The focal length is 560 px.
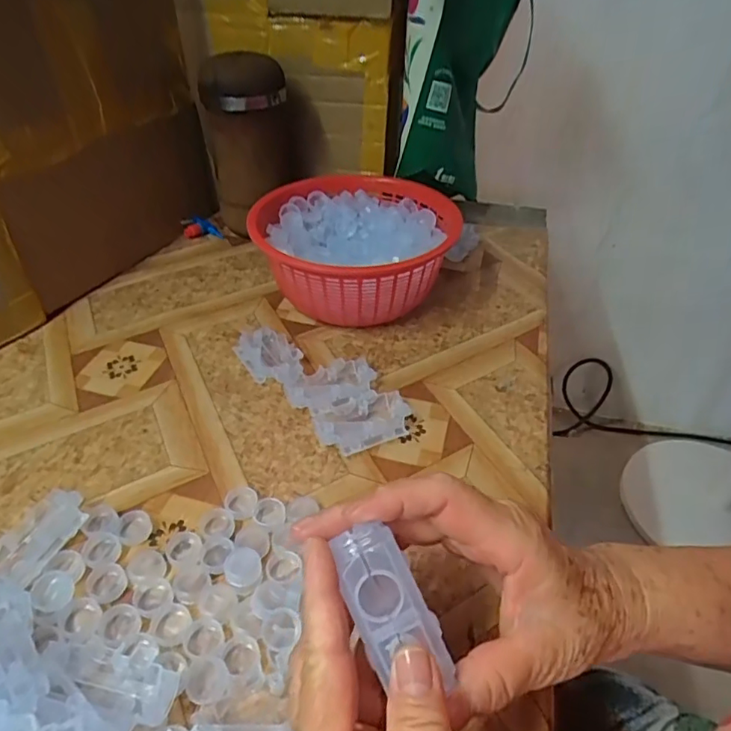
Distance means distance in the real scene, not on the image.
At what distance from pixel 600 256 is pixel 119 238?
3.229 feet

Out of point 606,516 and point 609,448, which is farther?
point 609,448

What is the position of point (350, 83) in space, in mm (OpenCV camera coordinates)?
(-16, -309, 609)

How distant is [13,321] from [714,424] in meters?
1.625

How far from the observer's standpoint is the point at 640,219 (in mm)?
1121

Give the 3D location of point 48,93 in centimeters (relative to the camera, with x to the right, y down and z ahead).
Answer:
(-25.6, -21.9, 44.9)

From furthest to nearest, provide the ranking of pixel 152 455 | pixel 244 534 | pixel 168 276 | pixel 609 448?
pixel 609 448 > pixel 168 276 > pixel 152 455 > pixel 244 534

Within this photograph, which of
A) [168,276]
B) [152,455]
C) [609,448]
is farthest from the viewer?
[609,448]

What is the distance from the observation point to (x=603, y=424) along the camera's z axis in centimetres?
151.0

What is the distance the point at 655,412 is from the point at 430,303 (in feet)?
4.007

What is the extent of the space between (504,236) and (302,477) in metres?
0.403

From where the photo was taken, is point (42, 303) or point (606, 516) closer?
point (42, 303)

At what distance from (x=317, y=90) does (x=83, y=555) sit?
1.732ft

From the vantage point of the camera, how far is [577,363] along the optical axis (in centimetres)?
141.4

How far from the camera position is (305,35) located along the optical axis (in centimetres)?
57.7

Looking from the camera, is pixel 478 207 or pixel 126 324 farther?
pixel 478 207

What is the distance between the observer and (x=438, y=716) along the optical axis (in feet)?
0.610

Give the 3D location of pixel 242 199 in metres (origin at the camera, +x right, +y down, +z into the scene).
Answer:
(-0.135, -0.181, 0.609)

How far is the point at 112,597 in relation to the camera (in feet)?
1.006

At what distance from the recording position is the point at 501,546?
23.5 cm

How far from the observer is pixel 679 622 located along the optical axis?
0.266 m

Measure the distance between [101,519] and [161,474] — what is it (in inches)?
1.78

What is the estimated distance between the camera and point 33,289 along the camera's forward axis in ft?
1.576
